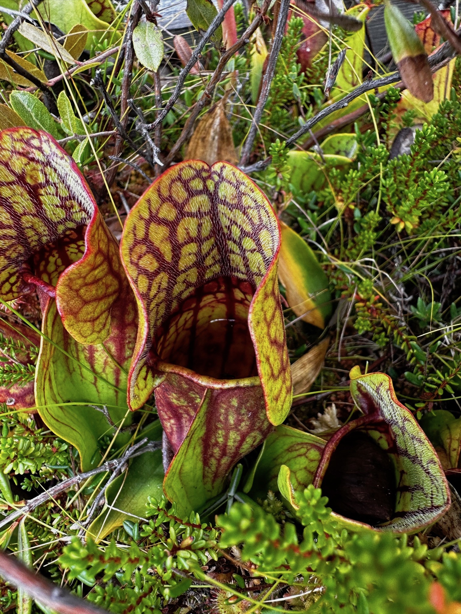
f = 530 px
**Question:** Is the yellow-green leaf @ x=132, y=489 nearer the camera than the withered leaf @ x=212, y=138, or is it the reverse?
**Answer:** yellow-green leaf

**Question:** Edge to edge, how wide is the withered leaf @ x=212, y=138 (cm)? Digits only.
**Answer:** 1.8

**Question:** What is the Euclidean distance between the yellow-green leaf @ x=132, y=489 and the withered leaf @ x=212, y=138 (cm)? Digits only.
**Answer:** 15.0

